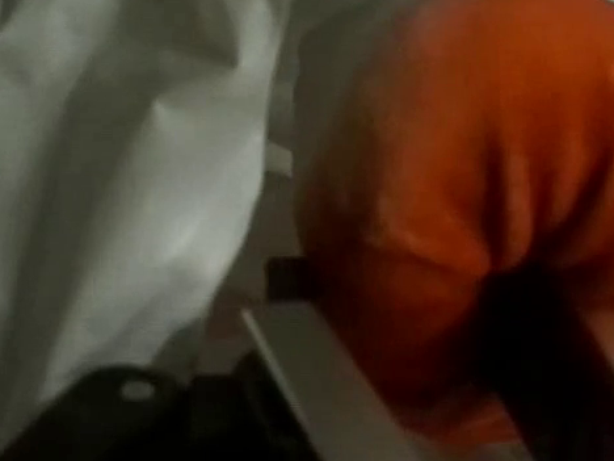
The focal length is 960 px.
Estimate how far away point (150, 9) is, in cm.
14.5
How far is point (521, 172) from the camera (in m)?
0.116
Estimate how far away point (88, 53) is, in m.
0.149
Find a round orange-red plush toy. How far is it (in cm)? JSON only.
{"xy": [526, 143], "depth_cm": 11.6}
